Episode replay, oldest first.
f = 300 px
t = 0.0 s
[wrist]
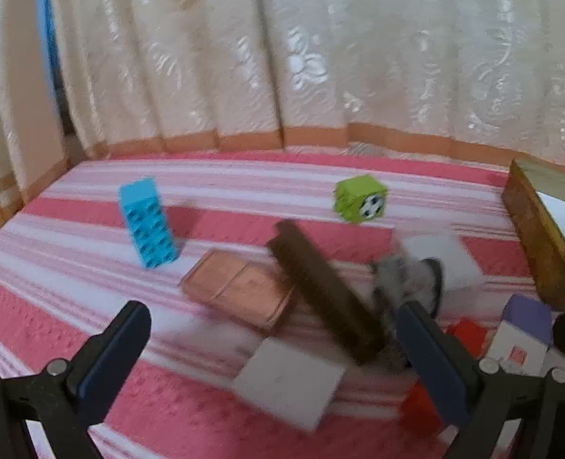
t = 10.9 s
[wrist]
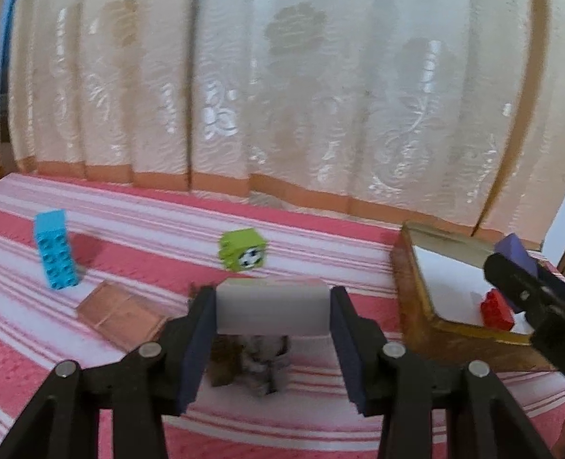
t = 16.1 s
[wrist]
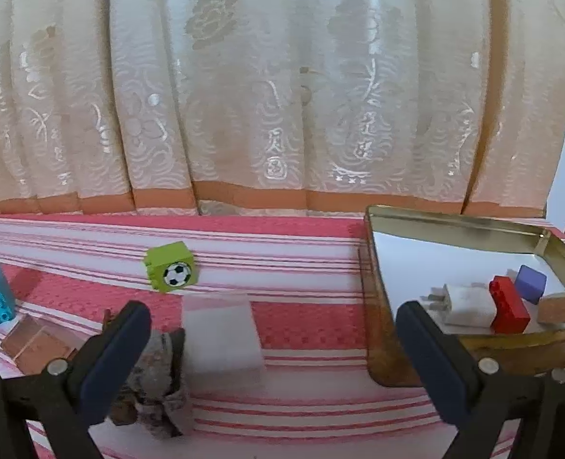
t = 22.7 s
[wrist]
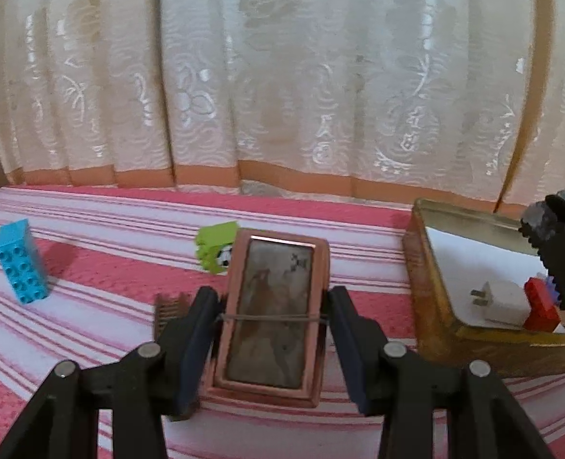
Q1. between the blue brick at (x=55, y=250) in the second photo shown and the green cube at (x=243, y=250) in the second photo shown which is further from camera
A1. Of the blue brick at (x=55, y=250) in the second photo shown and the green cube at (x=243, y=250) in the second photo shown, the one farther from the camera is the green cube.

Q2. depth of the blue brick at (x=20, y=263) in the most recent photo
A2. Looking through the camera, the blue brick at (x=20, y=263) in the most recent photo is about 0.168 m away.

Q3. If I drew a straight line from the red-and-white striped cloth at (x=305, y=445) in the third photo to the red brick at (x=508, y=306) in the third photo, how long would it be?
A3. The distance from the red-and-white striped cloth at (x=305, y=445) in the third photo to the red brick at (x=508, y=306) in the third photo is 0.191 m.

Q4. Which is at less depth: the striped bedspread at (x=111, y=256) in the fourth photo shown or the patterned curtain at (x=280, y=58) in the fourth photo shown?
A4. Comparing the striped bedspread at (x=111, y=256) in the fourth photo shown and the patterned curtain at (x=280, y=58) in the fourth photo shown, the smaller distance from the camera belongs to the striped bedspread.

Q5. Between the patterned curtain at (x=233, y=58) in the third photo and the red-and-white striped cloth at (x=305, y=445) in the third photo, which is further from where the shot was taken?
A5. When the red-and-white striped cloth at (x=305, y=445) in the third photo and the patterned curtain at (x=233, y=58) in the third photo are compared by camera distance, the farther is the patterned curtain.

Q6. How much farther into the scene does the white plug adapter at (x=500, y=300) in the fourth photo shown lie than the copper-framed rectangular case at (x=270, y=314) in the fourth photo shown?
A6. How much farther the white plug adapter at (x=500, y=300) in the fourth photo shown is than the copper-framed rectangular case at (x=270, y=314) in the fourth photo shown from the camera: 0.096 m.

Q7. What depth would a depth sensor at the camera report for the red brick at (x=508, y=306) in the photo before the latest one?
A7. Relative to the camera, the red brick at (x=508, y=306) in the photo before the latest one sits at a depth of 0.187 m.

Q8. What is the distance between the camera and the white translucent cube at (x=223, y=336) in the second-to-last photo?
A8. The white translucent cube at (x=223, y=336) in the second-to-last photo lies at roughly 0.183 m from the camera.

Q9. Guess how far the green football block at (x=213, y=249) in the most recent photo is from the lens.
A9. The green football block at (x=213, y=249) in the most recent photo sits 0.245 m from the camera.

